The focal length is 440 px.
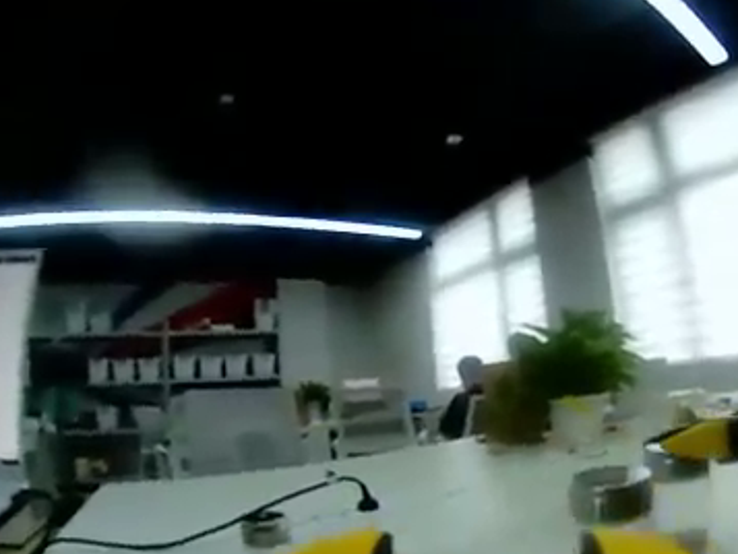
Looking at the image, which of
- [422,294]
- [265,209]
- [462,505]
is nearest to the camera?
[462,505]

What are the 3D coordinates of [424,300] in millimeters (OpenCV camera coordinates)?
(641, 273, 4941)

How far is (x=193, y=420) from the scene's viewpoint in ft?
4.766

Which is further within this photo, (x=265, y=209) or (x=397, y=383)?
(x=397, y=383)

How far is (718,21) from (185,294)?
5.827m

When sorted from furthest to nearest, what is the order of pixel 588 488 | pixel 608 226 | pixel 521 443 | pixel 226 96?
pixel 608 226 → pixel 226 96 → pixel 521 443 → pixel 588 488

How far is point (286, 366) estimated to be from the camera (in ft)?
17.037

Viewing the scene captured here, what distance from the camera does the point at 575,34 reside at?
2.217 m

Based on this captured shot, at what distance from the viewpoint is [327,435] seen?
2889 millimetres

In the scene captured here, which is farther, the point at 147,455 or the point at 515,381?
the point at 147,455

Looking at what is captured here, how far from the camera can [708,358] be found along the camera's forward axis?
1890mm

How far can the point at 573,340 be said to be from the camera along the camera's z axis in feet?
3.325

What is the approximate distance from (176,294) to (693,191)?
5.376m

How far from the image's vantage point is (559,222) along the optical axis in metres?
3.147

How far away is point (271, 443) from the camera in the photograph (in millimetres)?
1514

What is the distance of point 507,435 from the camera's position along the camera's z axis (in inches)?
44.83

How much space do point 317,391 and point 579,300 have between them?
214.2 cm

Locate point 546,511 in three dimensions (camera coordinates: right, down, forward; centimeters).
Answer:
(22.8, 31.7, 48.4)

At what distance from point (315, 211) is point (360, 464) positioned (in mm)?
3673

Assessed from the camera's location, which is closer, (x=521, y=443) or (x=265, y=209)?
(x=521, y=443)

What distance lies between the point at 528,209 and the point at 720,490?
3.375 metres

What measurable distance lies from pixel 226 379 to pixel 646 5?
17.368ft

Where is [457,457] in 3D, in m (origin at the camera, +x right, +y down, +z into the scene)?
(0.221, 0.474, 1.047)
